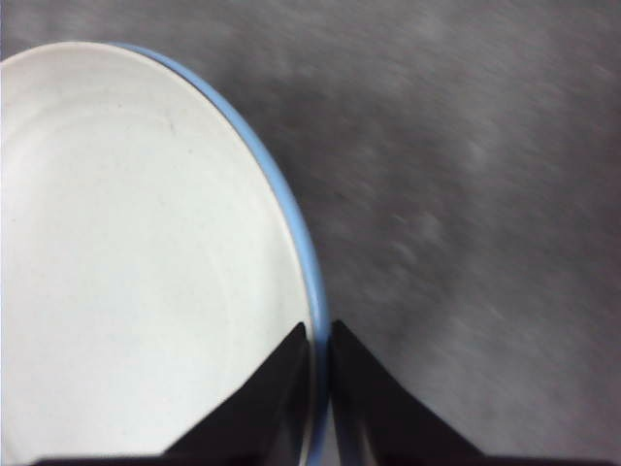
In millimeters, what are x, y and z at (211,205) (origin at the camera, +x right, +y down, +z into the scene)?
(-36, -9, 146)

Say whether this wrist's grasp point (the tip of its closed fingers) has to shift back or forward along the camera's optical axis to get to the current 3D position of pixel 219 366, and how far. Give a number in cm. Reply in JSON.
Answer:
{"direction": "forward", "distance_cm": 2.2}

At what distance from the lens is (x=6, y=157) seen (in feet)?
0.583

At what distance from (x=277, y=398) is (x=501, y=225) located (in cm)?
17.1

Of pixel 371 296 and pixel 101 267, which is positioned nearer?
pixel 101 267

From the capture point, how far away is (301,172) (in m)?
0.253

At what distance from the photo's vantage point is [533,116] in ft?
0.739

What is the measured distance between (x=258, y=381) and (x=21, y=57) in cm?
14.9

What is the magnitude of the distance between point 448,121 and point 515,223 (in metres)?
0.065

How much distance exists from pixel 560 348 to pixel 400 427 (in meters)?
0.161

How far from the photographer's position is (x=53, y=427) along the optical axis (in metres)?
0.169

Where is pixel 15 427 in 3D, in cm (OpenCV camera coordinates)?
(-12.1, 7.8, 17.4)

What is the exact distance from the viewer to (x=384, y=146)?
24.3 cm

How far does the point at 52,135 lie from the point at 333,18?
0.176m

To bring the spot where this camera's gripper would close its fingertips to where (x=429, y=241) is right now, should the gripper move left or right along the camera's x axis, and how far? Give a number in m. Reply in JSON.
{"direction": "right", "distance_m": 0.056}

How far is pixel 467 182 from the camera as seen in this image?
0.745ft

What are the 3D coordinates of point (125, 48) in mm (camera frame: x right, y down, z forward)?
(-61, -59, 140)

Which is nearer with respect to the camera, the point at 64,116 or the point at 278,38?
the point at 64,116

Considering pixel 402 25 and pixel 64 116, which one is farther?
pixel 402 25

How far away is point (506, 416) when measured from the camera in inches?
7.87

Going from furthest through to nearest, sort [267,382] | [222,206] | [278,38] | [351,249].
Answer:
1. [278,38]
2. [351,249]
3. [222,206]
4. [267,382]

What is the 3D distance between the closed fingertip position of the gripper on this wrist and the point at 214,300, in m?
0.043

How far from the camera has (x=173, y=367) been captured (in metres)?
0.152

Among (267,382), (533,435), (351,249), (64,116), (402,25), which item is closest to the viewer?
(267,382)

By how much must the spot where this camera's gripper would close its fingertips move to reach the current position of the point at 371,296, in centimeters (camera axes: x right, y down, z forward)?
(2.7, 0.4, 10.4)

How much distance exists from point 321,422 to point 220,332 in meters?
0.050

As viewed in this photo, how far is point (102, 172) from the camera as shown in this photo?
16.3 centimetres
